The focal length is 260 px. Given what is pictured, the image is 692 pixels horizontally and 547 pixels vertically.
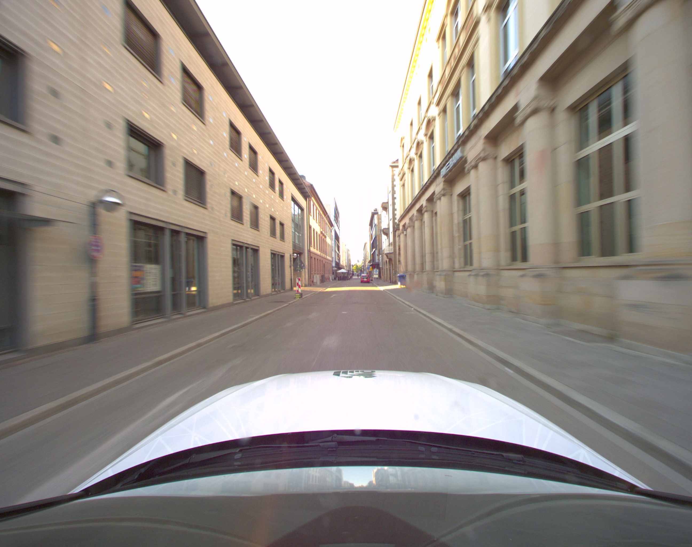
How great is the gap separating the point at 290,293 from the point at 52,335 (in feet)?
55.8

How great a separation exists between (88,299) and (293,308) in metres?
7.66

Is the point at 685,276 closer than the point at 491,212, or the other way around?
the point at 685,276

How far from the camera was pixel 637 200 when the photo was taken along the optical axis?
4399 millimetres

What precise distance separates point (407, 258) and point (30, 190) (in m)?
22.9

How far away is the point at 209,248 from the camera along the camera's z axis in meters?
11.3

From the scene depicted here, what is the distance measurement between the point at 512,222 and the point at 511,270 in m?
1.80

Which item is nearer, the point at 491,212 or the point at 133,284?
the point at 133,284

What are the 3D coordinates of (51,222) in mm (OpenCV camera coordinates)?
(-5937, -968, 5135)

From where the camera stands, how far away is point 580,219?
264 inches

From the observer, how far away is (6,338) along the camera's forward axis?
6.17m

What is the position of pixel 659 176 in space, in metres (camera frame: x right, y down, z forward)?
(4.92, -1.50, 4.12)

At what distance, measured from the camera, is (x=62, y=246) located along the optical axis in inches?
224

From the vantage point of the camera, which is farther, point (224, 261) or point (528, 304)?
point (224, 261)

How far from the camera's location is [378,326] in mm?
7703

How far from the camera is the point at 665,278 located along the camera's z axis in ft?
13.1

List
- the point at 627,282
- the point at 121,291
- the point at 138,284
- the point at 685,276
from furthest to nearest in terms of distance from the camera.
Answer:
the point at 138,284, the point at 121,291, the point at 627,282, the point at 685,276

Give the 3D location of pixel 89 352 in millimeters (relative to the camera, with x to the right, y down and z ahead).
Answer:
(-5515, 1685, 5466)

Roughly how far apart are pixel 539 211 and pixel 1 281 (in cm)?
1192

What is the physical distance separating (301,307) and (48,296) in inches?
343

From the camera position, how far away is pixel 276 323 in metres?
8.75

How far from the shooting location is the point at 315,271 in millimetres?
39845

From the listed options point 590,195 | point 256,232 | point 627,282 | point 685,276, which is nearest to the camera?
point 685,276
